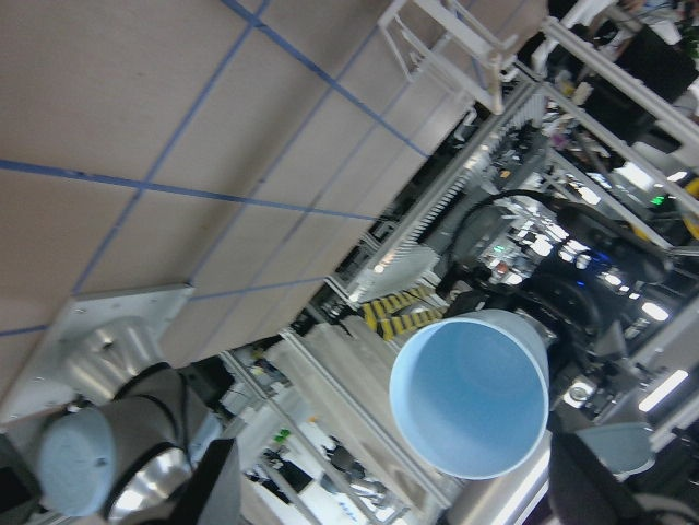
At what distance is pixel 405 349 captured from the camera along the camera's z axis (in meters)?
0.31

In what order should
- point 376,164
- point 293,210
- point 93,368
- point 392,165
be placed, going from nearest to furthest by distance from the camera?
point 93,368 < point 293,210 < point 376,164 < point 392,165

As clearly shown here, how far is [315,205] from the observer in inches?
42.71

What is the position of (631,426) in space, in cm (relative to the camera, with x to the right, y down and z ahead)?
(25.2, 14.6, 45.6)

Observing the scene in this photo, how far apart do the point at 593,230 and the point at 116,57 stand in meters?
0.44

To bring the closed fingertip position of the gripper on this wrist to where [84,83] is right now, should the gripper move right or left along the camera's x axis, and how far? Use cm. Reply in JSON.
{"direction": "left", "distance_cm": 25.8}

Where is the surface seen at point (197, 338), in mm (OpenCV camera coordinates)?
(-356, 169, 1161)

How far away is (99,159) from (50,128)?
0.07m

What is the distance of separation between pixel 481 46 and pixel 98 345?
705mm

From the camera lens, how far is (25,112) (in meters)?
0.44

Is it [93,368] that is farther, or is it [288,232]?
[288,232]

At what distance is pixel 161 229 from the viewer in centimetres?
72.8

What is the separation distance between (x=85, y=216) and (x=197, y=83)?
0.663 feet

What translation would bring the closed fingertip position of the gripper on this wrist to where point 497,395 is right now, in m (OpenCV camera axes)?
(0.087, 0.032, 0.187)

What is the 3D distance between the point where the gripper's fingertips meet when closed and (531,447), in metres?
0.17

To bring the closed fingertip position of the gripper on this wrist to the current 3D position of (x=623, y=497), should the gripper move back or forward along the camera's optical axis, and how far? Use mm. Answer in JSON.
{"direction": "back", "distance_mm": 48}

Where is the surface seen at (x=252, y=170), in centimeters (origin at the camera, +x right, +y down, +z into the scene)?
(-15.6, -14.8, 79.3)

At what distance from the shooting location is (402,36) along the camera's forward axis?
0.83m

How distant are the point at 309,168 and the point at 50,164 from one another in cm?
49.5

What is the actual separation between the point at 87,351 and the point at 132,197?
0.919 feet

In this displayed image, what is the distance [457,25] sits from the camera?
0.71 meters

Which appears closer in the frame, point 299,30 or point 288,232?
point 299,30

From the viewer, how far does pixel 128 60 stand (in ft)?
1.57

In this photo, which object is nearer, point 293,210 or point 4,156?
point 4,156

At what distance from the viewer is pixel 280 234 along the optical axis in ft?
3.52

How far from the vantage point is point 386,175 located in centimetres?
128.6

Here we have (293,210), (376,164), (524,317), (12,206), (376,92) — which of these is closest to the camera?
(524,317)
